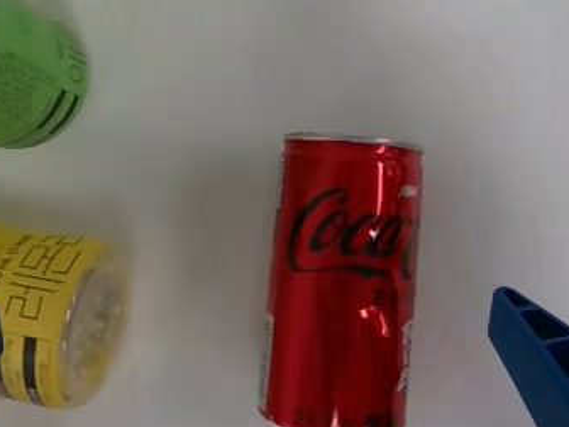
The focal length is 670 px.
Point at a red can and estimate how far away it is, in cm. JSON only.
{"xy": [346, 234], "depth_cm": 21.9}
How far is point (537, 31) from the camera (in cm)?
26.6
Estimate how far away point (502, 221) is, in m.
0.260
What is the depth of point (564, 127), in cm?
25.9
